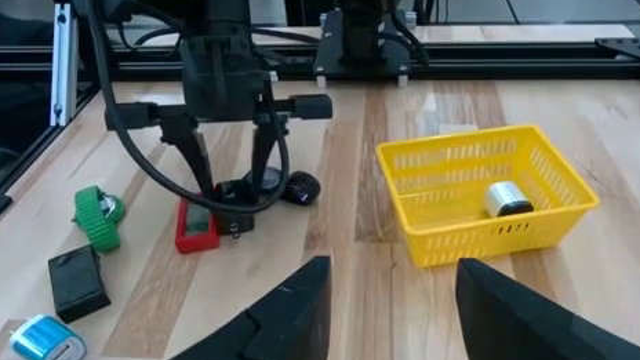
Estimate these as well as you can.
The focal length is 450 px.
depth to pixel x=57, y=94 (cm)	58
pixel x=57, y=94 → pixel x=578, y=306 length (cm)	61
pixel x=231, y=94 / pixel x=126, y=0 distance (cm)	9
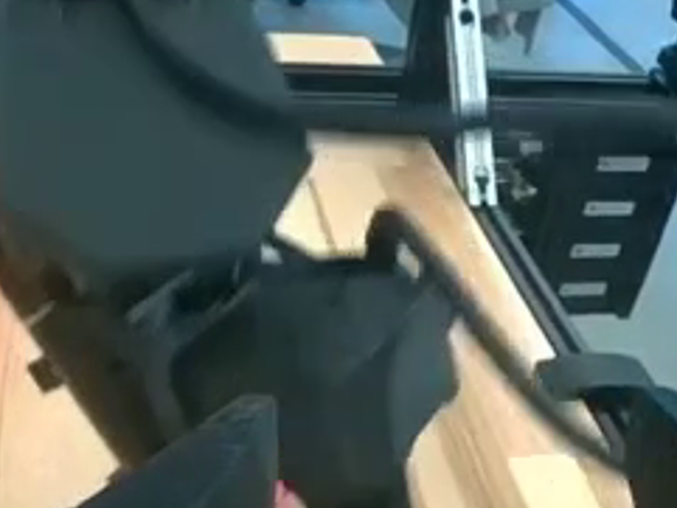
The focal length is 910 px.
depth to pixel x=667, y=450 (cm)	9
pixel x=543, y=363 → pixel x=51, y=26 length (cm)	35
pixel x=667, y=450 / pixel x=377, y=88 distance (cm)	63
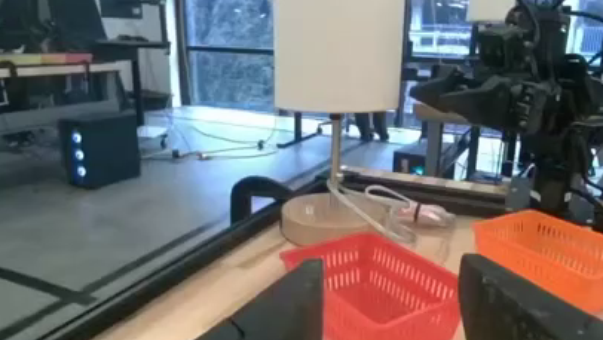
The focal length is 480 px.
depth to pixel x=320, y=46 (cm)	55
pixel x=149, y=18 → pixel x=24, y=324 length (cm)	341
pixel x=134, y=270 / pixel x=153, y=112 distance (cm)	298
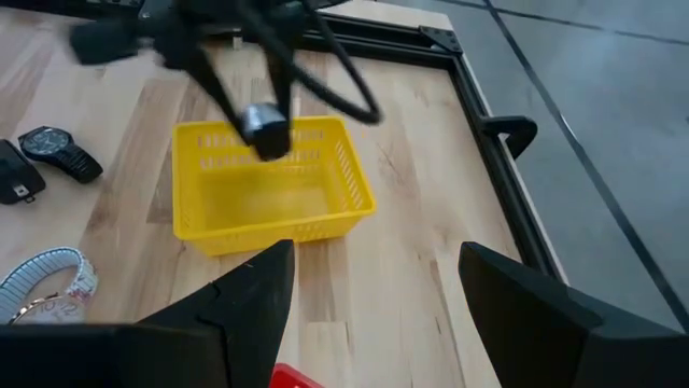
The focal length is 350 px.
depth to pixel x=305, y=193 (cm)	35
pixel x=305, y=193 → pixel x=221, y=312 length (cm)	29
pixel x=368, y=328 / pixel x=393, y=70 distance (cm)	37
